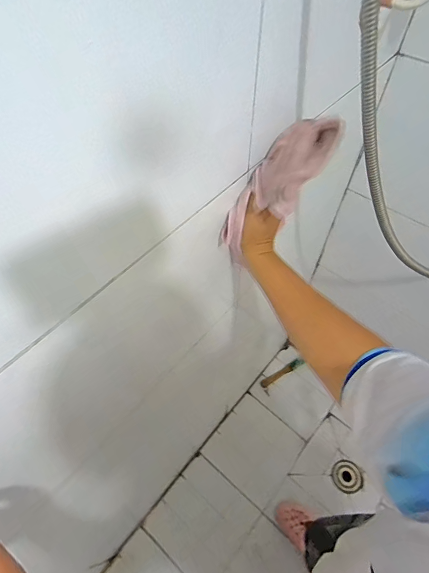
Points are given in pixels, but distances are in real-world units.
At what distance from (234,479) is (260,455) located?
12.9 centimetres

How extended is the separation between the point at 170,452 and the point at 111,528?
285mm

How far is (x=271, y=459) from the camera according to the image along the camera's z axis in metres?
1.30

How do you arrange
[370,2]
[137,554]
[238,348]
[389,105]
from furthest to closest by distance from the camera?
[238,348] > [137,554] > [389,105] > [370,2]

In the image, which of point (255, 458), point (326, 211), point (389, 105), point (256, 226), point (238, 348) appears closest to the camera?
point (256, 226)

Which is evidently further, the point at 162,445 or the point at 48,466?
the point at 162,445

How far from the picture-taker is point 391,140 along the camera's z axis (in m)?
0.76

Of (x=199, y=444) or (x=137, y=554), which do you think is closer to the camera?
(x=137, y=554)

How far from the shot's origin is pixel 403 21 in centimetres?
55.6

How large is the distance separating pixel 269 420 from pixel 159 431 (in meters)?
0.43

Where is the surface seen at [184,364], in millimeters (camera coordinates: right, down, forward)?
(-119, 310, 1388)

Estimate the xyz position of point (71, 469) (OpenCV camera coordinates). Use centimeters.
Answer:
(-45.1, 57.5, 109.2)

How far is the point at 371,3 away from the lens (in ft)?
0.92

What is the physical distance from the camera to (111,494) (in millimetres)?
1146

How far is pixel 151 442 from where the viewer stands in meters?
1.26

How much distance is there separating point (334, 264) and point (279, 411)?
65.6 cm

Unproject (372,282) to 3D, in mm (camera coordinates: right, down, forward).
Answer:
(477, -11, 1049)

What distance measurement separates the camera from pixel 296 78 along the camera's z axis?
0.41m

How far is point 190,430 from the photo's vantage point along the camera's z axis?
131.6 centimetres

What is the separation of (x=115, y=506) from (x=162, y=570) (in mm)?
246

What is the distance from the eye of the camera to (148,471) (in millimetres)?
1225

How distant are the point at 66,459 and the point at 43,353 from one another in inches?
13.31

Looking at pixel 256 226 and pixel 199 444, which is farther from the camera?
pixel 199 444
